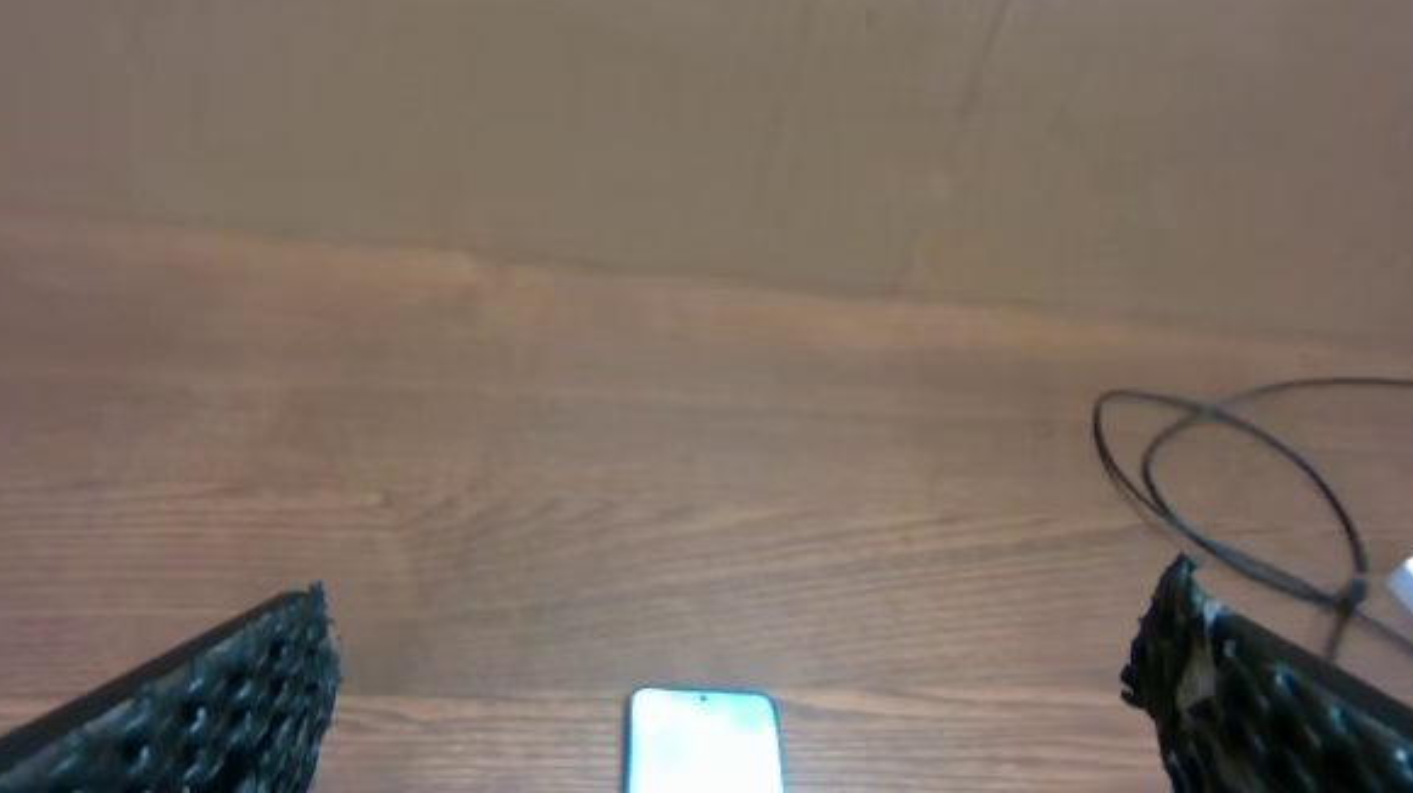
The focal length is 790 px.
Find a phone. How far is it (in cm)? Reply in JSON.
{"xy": [701, 730], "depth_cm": 38.7}
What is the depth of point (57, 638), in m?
0.37
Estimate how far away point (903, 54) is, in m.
0.59
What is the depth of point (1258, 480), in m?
0.62
